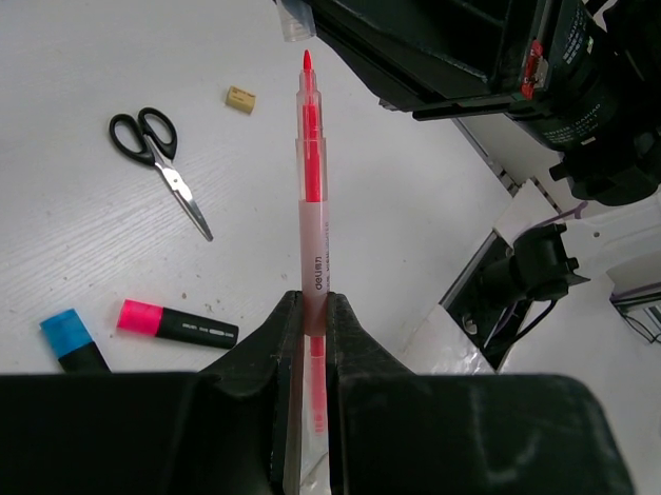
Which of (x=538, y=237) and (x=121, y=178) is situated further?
(x=538, y=237)

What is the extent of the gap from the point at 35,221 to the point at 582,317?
78.3 centimetres

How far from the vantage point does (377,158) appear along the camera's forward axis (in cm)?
60.0

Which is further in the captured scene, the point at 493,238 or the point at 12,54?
the point at 493,238

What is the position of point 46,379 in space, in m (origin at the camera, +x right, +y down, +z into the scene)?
(-0.024, 0.011, 0.035)

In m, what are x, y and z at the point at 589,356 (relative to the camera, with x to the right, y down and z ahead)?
(0.429, 0.181, 0.668)

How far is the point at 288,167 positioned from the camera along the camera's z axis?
0.512 m

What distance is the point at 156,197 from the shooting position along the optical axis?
1.362ft

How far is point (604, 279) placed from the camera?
78.5cm

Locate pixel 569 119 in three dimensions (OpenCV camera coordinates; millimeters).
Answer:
(124, -66, 212)

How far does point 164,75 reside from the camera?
0.475 meters

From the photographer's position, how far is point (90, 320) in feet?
1.136

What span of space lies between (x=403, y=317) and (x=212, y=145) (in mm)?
306

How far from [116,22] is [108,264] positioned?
0.953ft

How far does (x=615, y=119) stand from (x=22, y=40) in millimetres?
511

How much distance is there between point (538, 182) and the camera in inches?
30.88

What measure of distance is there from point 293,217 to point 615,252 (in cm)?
35.8

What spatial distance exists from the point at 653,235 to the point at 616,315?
1.379 feet

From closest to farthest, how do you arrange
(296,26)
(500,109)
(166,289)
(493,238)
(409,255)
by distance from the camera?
(296,26)
(500,109)
(166,289)
(409,255)
(493,238)

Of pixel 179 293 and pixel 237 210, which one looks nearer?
pixel 179 293

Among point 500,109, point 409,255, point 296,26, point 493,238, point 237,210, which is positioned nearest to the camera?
point 296,26

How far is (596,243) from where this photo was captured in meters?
0.453

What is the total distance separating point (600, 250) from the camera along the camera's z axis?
1.473 ft
